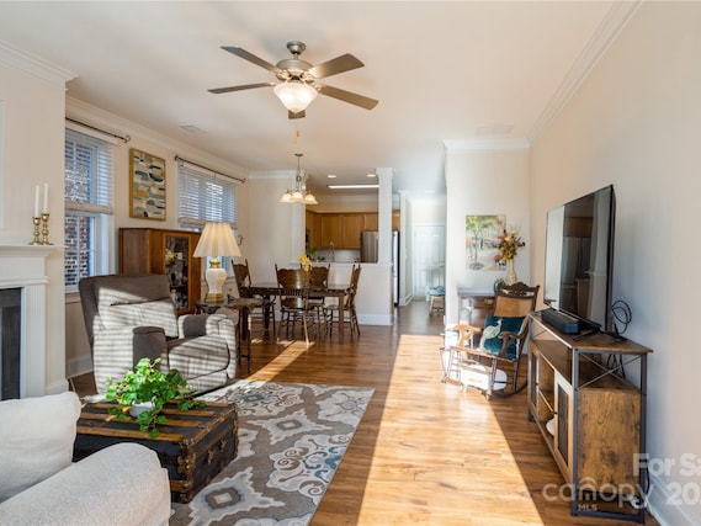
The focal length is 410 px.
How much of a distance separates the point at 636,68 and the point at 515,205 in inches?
122

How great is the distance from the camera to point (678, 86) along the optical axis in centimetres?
180

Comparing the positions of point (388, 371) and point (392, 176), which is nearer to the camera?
point (388, 371)

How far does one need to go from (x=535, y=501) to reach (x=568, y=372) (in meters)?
0.66

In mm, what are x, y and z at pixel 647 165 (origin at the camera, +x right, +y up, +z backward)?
(1532, 502, -2073)

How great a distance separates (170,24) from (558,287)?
10.0 feet

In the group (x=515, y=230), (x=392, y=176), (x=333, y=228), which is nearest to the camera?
(x=515, y=230)

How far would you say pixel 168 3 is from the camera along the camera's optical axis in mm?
2487

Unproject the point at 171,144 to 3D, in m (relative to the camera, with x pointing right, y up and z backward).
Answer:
(-2.35, 1.56, -5.55)

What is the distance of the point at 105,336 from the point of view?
342 cm

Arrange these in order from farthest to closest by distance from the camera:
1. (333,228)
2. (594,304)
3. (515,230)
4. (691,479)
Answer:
(333,228) → (515,230) → (594,304) → (691,479)

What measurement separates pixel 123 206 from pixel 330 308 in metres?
2.96

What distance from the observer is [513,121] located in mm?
4481

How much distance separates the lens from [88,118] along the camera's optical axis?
4.37 metres

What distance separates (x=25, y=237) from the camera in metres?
3.32

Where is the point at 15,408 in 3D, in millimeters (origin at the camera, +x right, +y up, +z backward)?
(-834, -362, -1064)

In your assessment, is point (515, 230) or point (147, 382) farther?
point (515, 230)

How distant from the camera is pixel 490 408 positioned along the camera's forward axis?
10.8 ft

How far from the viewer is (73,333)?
14.0ft

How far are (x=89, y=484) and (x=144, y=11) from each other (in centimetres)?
266

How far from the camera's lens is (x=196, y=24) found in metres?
2.70

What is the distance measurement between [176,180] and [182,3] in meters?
3.50
